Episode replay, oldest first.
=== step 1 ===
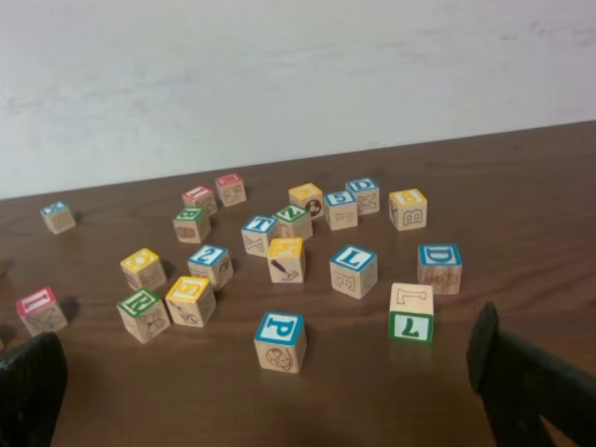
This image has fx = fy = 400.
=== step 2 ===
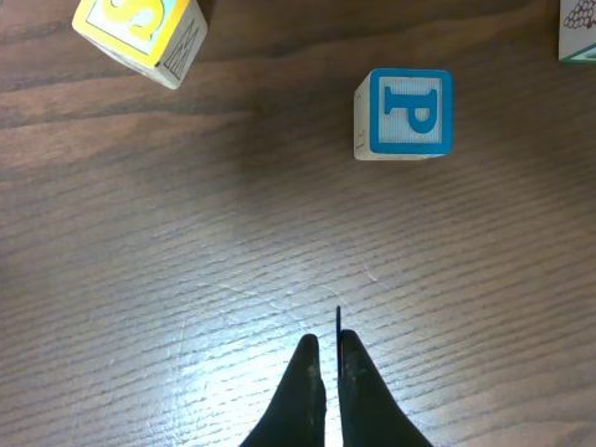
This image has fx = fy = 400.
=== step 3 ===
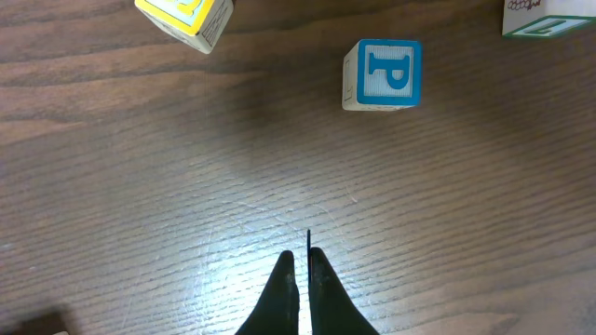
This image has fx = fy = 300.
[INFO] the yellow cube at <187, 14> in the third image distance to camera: 130 mm
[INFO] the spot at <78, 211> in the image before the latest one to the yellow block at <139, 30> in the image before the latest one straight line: 77 mm
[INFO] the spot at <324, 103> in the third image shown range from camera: 167 mm
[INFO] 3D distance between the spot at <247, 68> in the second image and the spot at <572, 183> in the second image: 151 mm
